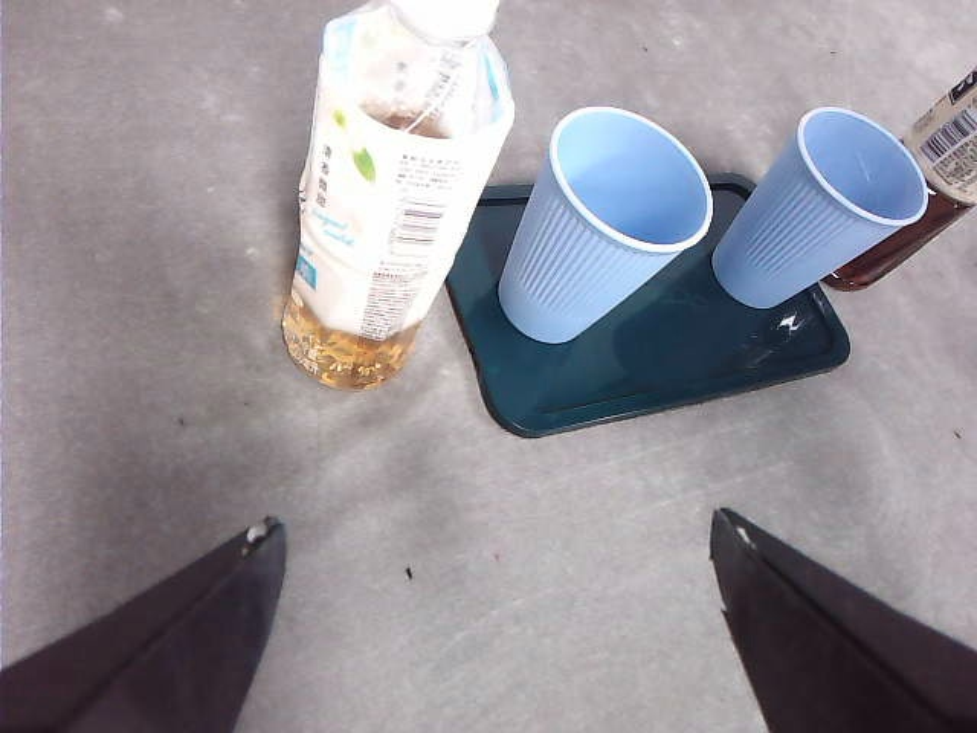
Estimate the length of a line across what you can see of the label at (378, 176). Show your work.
Real span ≈ 5.9 cm
Opposite edges: (308, 163), (480, 195)
Span in the image = √((480 − 308)² + (195 − 163)²) = 175 px
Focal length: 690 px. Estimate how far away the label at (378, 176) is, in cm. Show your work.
Distance = focal length × real span ÷ span in the image = 690 × 5.9 ÷ 175 = 23.3 cm
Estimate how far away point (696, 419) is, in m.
0.399
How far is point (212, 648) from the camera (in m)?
0.097
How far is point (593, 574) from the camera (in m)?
0.336
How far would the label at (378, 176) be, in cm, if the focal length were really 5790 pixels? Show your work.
Distance = focal length × real span ÷ span in the image = 5790 × 5.9 ÷ 175 = 195.2 cm
